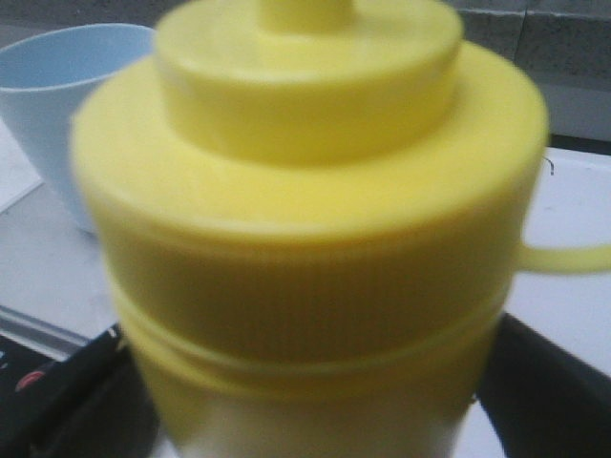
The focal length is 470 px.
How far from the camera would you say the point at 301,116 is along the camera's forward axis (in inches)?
3.20

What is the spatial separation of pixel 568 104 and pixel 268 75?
31.4 cm

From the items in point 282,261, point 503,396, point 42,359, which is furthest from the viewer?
point 42,359

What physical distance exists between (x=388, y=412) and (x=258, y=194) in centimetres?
4.3

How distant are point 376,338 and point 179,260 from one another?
0.116 ft

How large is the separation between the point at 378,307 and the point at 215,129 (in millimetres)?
43

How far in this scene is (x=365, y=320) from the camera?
0.078 metres

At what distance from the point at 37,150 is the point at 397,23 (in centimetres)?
16.6

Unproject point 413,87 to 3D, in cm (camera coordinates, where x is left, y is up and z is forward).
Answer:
(-2.1, 2.6, 9.2)

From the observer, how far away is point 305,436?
0.074 m

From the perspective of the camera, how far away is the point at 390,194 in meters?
0.082

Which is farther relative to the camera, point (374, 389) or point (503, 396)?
point (503, 396)

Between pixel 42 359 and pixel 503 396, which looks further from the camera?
pixel 42 359

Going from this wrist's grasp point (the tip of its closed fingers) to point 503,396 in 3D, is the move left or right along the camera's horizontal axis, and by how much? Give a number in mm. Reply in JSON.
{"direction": "right", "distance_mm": 40}

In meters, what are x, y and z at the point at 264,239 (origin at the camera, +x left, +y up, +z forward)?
(0.007, -0.003, 0.073)

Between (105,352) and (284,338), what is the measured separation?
4.1 cm

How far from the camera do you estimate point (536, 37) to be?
301 millimetres

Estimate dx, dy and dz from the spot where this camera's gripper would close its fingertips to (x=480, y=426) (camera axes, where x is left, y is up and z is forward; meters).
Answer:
(-0.067, -0.050, 0.070)

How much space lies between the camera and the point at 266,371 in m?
0.078

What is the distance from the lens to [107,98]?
6.95 inches

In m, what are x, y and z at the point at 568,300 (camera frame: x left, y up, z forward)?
(-0.130, -0.041, 0.236)

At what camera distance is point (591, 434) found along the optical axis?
2.77 inches

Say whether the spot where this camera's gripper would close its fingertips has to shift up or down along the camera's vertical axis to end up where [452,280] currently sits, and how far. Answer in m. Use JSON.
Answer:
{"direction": "up", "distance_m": 0.020}

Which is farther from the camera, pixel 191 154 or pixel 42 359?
pixel 42 359

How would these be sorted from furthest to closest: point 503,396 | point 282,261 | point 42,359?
point 42,359
point 503,396
point 282,261

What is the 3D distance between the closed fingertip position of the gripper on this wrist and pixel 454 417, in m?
0.044

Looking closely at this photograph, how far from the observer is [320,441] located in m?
0.075
